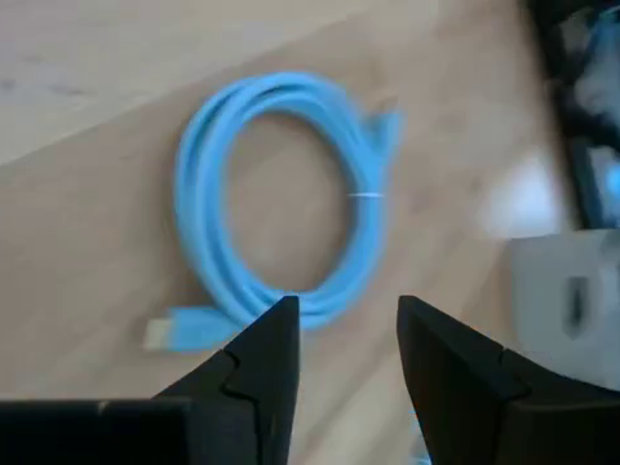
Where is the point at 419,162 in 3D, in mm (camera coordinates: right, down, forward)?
(82, -53, 314)

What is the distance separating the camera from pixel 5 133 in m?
0.145

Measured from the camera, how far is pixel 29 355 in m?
0.146

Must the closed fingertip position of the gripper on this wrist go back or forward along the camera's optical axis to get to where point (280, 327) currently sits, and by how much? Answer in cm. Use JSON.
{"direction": "back", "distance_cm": 2.5}

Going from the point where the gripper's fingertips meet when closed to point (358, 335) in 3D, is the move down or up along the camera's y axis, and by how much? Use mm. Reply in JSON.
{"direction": "down", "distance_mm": 44}

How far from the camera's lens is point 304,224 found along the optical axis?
23.5 centimetres

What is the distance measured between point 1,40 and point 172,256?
0.324ft

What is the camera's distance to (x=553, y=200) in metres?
0.498

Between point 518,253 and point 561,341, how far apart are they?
92 millimetres

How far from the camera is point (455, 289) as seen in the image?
13.38 inches

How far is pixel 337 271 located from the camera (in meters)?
0.232

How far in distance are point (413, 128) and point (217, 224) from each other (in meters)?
0.191

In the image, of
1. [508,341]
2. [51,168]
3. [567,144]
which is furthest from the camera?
[567,144]

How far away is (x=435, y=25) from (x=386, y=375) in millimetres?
274

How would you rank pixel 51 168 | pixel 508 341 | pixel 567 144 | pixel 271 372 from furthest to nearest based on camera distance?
pixel 567 144 → pixel 508 341 → pixel 51 168 → pixel 271 372

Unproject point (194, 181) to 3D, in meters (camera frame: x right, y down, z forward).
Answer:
(-0.048, -0.021, 0.175)

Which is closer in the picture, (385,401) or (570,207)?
(385,401)

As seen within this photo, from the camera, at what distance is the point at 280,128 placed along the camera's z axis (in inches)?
8.96

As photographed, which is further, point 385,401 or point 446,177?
point 446,177

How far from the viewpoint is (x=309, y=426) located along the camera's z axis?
231 millimetres

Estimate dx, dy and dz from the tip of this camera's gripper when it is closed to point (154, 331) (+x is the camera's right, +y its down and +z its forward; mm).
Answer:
(-75, 22, 66)

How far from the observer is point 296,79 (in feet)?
0.700

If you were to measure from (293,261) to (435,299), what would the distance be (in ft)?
0.473

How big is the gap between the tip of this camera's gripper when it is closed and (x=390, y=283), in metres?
0.181

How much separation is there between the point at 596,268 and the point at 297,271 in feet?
1.076

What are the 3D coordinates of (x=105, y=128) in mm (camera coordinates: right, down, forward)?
(-82, -42, 167)

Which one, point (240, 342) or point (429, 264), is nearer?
point (240, 342)
